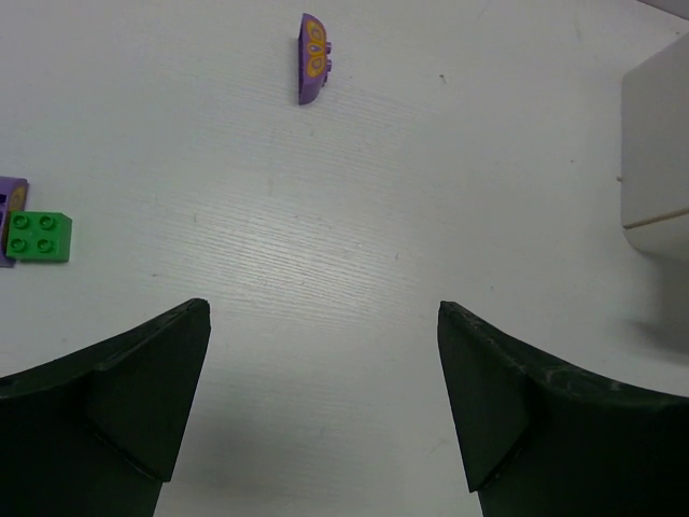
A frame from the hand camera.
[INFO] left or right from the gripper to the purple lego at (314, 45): left
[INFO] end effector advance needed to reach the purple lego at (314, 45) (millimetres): 264
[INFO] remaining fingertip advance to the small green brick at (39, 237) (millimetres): 111
